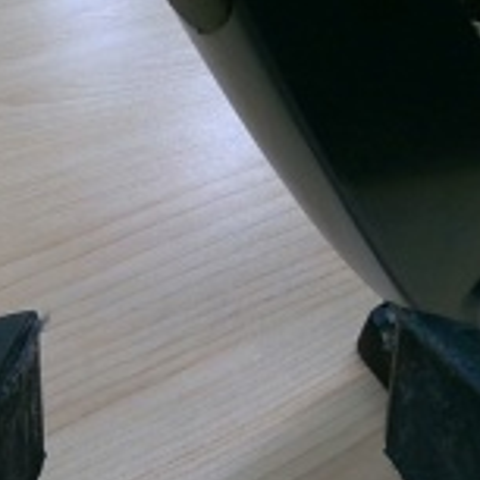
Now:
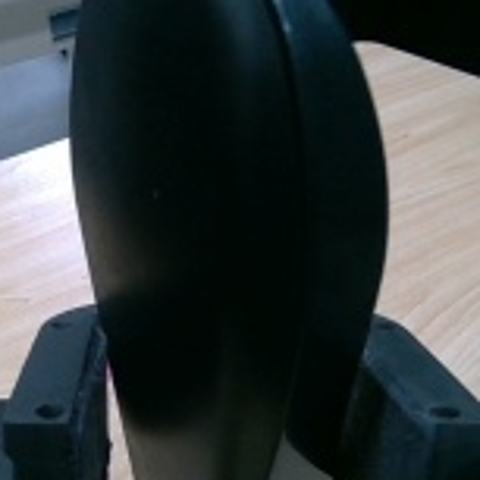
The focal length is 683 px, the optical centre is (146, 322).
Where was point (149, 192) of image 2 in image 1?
moved
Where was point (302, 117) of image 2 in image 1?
moved
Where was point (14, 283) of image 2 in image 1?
[101, 4]
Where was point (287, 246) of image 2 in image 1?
moved
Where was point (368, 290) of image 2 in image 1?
on the gripper
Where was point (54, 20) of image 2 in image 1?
out of view
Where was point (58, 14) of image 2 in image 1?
out of view
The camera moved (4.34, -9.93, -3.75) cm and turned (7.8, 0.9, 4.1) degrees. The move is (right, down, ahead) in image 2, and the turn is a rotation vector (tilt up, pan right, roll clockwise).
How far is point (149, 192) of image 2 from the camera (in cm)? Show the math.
Match in image 1: it moved, so can't triangulate
Depth by eye ≈ 8.3 cm
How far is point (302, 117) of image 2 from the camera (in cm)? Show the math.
Match in image 1: it moved, so can't triangulate
Depth by eye ≈ 6.6 cm
